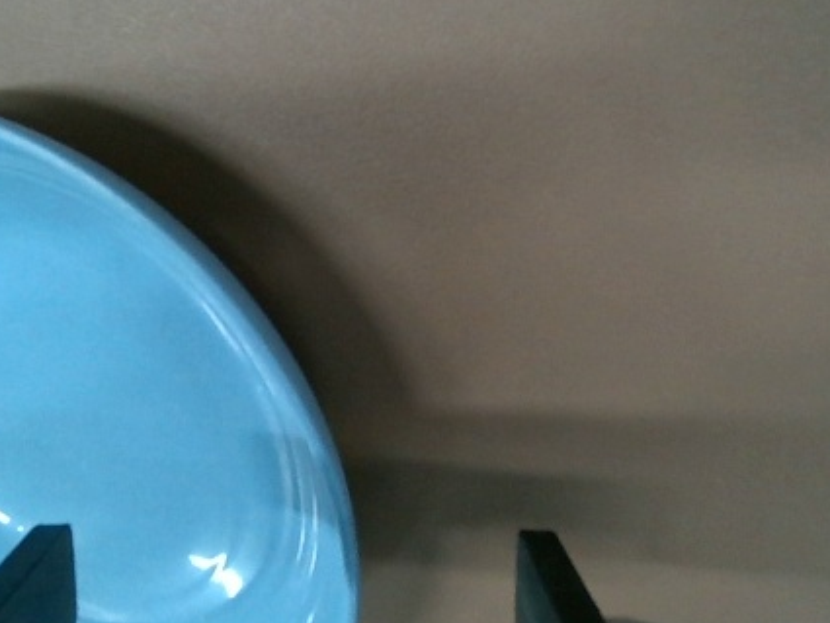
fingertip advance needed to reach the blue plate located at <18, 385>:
3.9 centimeters
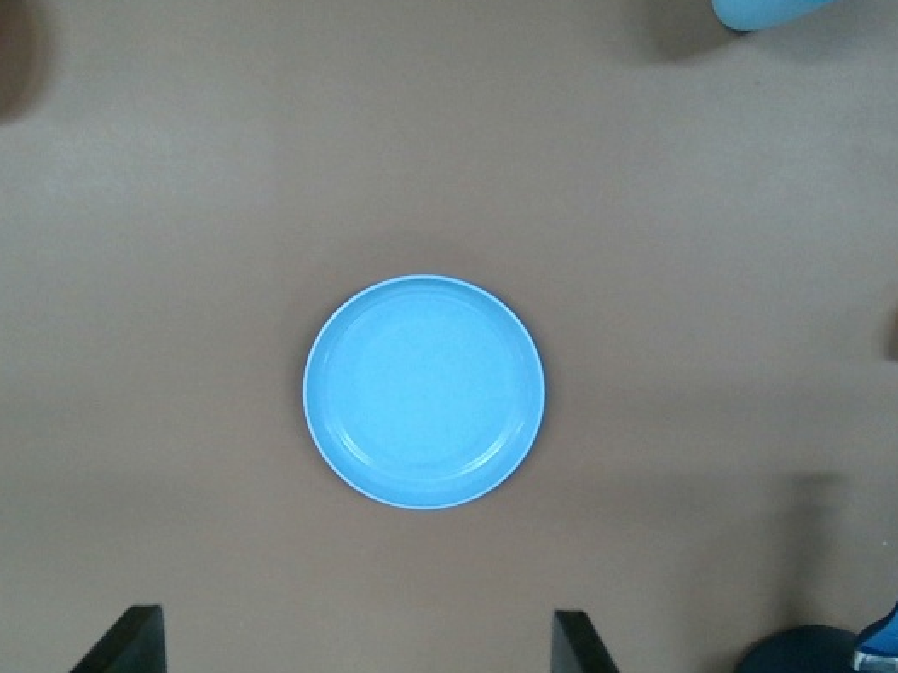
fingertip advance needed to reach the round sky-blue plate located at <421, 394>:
40.2 centimeters
